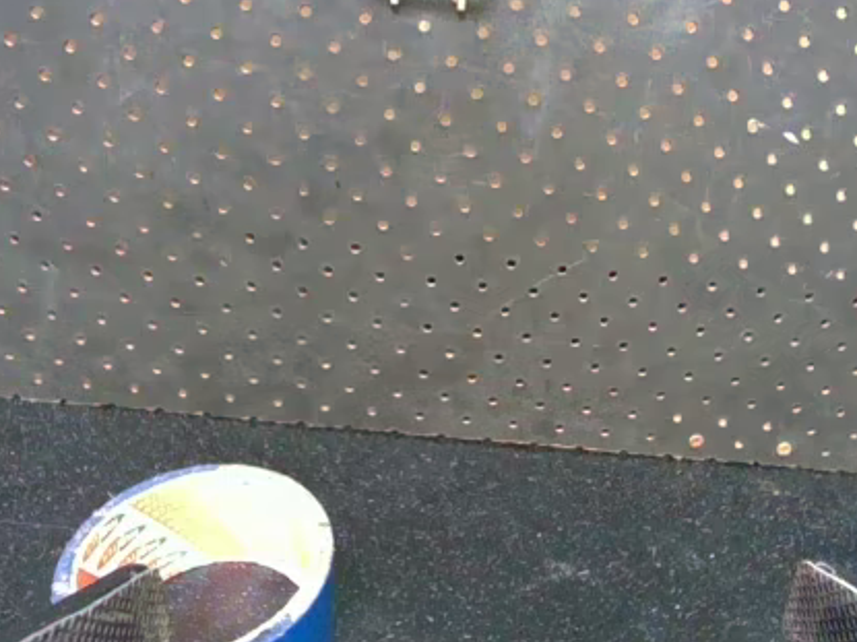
<question>Across the image, toward the tape roll at pixel column 224, row 525, which way does the pegboard at pixel column 727, row 226 need to go? Left or right?</question>
<answer>Left</answer>
<question>The tape roll at pixel column 224, row 525 is the goal: which vertical direction on screen gets the pegboard at pixel column 727, row 226 there?</question>
<answer>Down</answer>
